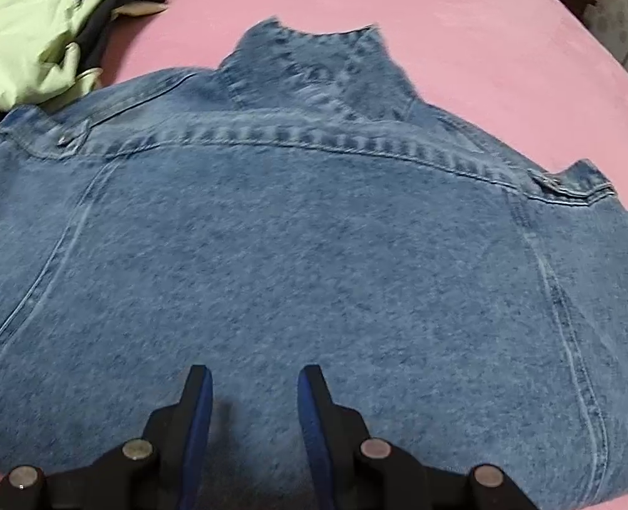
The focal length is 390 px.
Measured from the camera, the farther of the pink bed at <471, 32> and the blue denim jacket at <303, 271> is the pink bed.
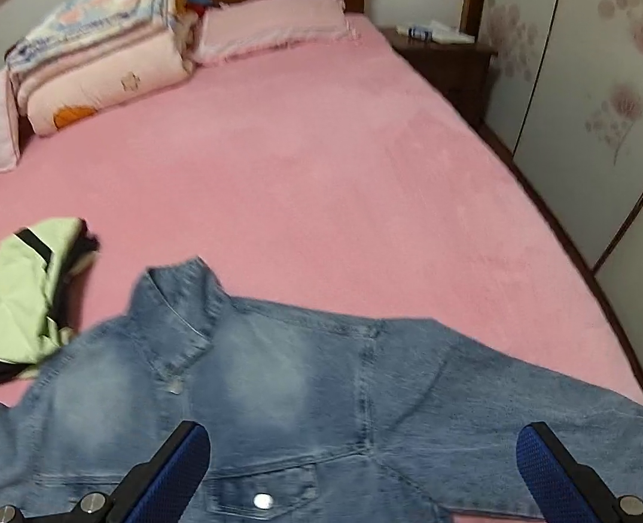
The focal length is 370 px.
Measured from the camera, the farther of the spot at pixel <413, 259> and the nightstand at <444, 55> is the nightstand at <444, 55>.
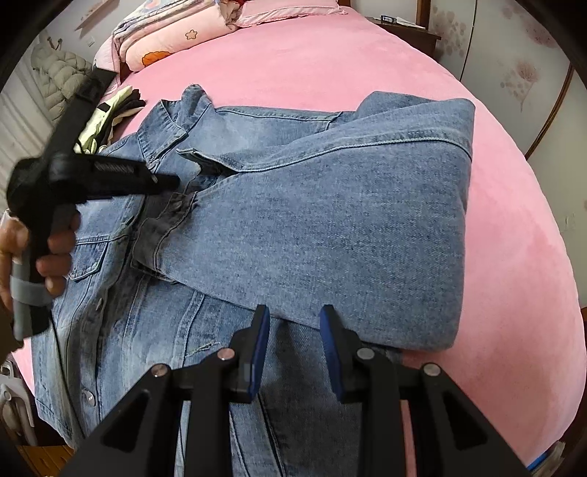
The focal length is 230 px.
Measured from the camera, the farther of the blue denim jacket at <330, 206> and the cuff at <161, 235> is the cuff.
